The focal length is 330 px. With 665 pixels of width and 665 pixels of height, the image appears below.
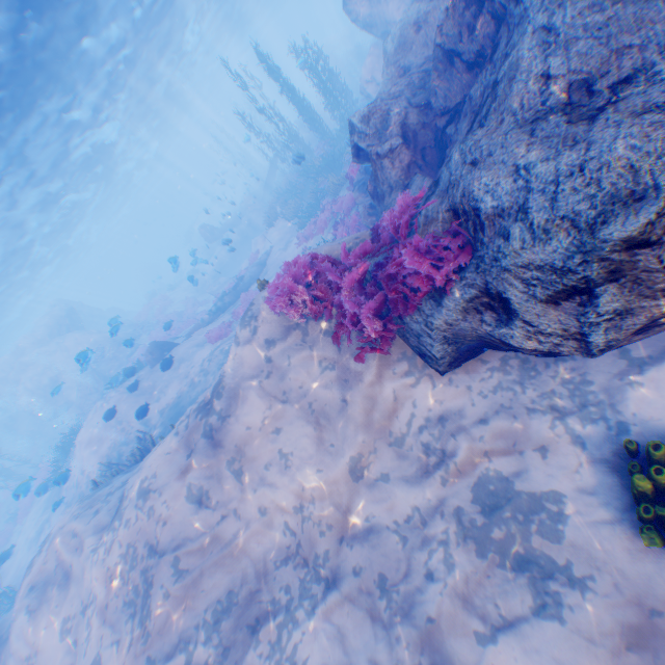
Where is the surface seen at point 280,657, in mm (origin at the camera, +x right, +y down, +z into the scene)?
(-724, 4478, 4586)

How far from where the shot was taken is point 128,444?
48.3 ft

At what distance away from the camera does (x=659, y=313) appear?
11.1 ft

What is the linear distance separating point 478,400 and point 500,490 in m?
1.24

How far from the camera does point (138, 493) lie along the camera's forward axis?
6.82m

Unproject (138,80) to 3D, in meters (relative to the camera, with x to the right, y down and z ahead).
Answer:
(-13.88, -18.05, 23.81)

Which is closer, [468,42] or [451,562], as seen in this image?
[451,562]

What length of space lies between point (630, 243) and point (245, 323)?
6.09m

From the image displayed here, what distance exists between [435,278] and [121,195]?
5658cm

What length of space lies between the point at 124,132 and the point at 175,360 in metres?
24.6

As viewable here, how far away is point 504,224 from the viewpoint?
403 centimetres

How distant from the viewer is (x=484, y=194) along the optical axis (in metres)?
4.33

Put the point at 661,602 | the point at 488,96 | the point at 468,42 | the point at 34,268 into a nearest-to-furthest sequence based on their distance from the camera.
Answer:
1. the point at 661,602
2. the point at 488,96
3. the point at 468,42
4. the point at 34,268

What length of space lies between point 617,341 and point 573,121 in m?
2.58

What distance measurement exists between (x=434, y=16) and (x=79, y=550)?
1567 cm

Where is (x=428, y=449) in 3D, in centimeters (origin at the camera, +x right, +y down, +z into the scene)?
(145, 176, 502)

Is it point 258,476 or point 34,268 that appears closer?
point 258,476

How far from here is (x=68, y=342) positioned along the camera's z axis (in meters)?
28.4

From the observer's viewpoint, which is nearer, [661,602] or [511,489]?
[661,602]

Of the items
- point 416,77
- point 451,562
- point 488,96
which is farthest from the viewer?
point 416,77

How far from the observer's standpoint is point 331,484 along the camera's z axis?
215 inches

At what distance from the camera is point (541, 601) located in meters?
3.56

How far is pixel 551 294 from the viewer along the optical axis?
3697 mm
